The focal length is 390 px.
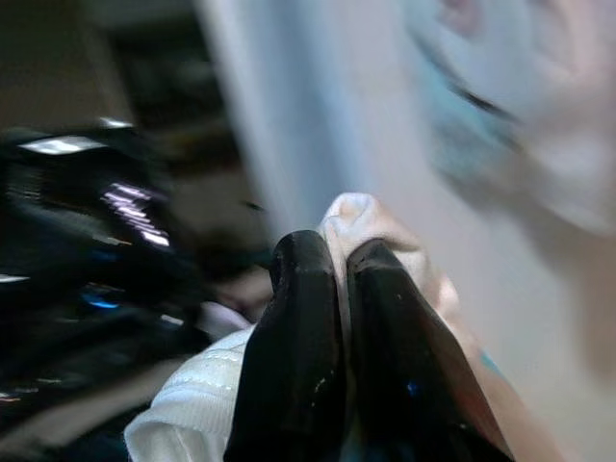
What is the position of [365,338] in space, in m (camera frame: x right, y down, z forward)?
(0.010, 0.019, 0.066)

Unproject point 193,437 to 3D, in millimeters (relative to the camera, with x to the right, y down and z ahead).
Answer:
(-24, 44, 80)

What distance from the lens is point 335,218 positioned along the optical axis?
10.0 centimetres

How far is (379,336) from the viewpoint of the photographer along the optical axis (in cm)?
6.3

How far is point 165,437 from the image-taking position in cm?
8.4

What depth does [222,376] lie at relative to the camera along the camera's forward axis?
83 mm

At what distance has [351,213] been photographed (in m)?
0.103

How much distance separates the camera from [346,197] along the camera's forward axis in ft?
0.353

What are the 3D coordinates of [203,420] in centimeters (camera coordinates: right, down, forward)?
(-2.1, 3.9, 7.8)

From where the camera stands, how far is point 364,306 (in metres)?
0.070

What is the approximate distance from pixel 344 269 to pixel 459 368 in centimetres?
3.2

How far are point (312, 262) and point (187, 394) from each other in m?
0.039

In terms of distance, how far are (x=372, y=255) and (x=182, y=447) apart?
5.7 cm

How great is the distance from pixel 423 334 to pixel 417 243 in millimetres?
42

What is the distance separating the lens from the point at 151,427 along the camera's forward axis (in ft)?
0.283

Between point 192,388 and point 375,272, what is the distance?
46 mm

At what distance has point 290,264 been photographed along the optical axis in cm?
7.8
